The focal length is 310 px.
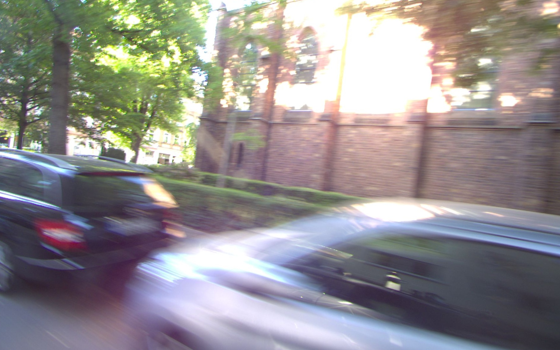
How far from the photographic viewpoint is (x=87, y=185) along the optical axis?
10.8ft

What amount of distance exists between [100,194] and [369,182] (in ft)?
52.0

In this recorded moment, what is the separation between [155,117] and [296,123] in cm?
2362

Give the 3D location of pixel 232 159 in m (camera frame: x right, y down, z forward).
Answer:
(-3.49, -1.08, 22.68)

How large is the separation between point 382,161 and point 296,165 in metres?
5.39

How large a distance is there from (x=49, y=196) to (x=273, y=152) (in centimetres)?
1800

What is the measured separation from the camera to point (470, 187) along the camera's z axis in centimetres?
1500

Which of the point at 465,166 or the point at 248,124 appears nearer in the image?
the point at 465,166

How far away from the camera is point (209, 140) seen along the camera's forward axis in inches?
912

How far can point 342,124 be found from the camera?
60.6 feet

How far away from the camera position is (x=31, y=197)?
3.05 m

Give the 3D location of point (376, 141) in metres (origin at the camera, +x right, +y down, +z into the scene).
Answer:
(5.45, -1.81, 17.47)

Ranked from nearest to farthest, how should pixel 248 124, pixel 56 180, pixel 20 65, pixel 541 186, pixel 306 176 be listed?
pixel 56 180 < pixel 541 186 < pixel 20 65 < pixel 306 176 < pixel 248 124

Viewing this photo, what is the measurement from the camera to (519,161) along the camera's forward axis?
46.4ft

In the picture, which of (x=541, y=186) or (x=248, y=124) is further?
(x=248, y=124)

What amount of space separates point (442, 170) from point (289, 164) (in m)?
8.91

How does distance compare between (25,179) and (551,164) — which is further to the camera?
(551,164)

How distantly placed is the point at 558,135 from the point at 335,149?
10163mm

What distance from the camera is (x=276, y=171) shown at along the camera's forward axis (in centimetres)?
2066

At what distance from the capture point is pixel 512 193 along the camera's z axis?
14150 millimetres

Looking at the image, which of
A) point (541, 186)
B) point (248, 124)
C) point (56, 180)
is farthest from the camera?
point (248, 124)

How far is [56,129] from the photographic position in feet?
45.5

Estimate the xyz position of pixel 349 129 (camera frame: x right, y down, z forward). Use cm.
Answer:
(414, -261, 1831)
